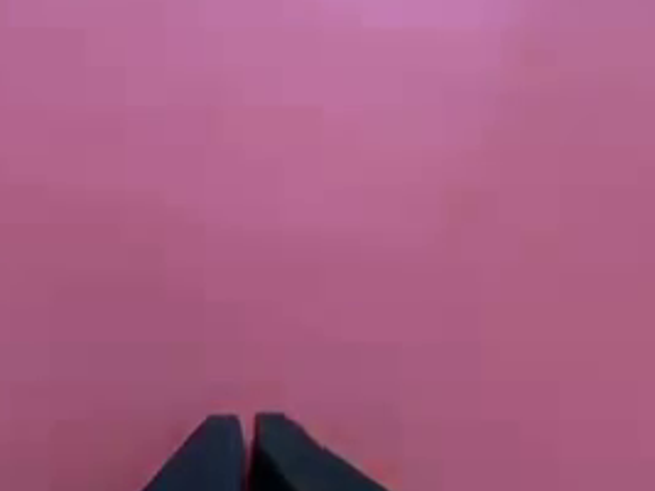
**Question:** Tell me how far into the scene the surface at <172, 52> sits, measured from the camera. Measure in millimetres.
**Answer:** 131 millimeters

**Question:** Tell me the distance from the viewpoint to the surface at <116, 8>. Measure in millimetres.
**Answer:** 132 millimeters

**Question:** Is the surface at <636, 165> nearer to the point the photo was taken from than the surface at <212, 259>?
**Answer:** no

**Question:** What's the camera depth reading for the surface at <641, 484>, in millimetres?
**Answer:** 123 millimeters

**Question:** Where along the depth axis is the surface at <244, 116>, counting from the camera, in millimetres?
**Answer:** 129 millimeters

**Question:** Say the depth of the surface at <300, 214>. Measure in millimetres.
**Answer:** 125 millimeters

